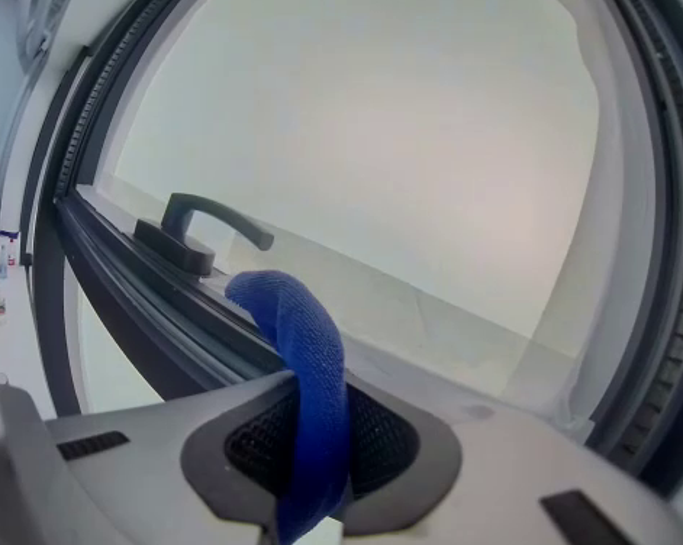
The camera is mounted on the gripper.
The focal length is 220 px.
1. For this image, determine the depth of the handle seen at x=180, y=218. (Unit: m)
approximately 0.173 meters
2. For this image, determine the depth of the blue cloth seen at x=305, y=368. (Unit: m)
approximately 0.084 meters
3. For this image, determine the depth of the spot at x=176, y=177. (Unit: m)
approximately 0.214 meters
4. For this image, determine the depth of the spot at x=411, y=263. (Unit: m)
approximately 0.154 meters
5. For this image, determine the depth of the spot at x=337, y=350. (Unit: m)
approximately 0.091 meters
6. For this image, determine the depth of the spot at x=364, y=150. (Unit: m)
approximately 0.159 meters
